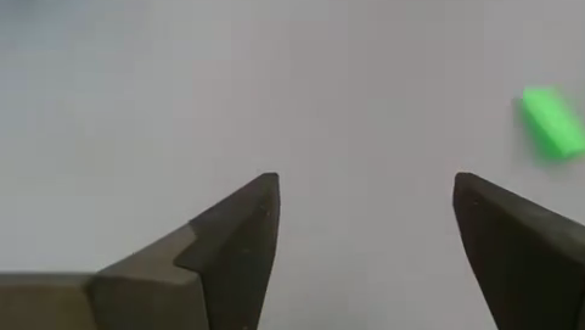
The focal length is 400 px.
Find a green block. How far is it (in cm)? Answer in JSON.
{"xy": [564, 140], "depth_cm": 29.3}
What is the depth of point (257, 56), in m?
0.291
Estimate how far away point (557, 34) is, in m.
0.349
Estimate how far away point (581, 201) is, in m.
0.303
